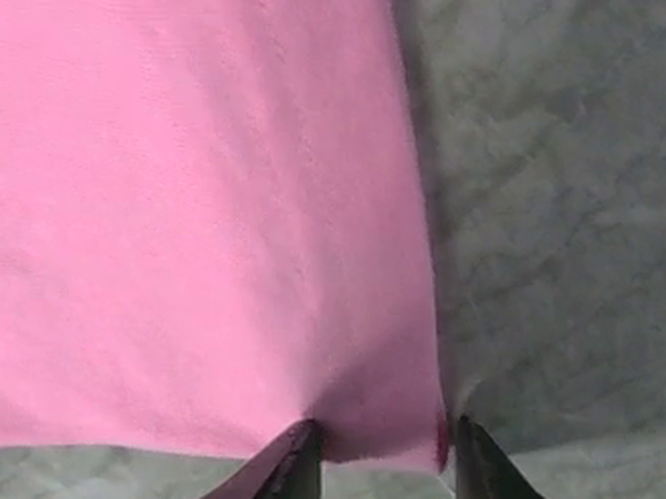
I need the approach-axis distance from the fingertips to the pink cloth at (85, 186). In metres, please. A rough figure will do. ~0.02 m
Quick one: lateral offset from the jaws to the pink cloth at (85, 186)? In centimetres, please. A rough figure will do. left 5 cm
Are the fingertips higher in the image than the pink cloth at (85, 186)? no
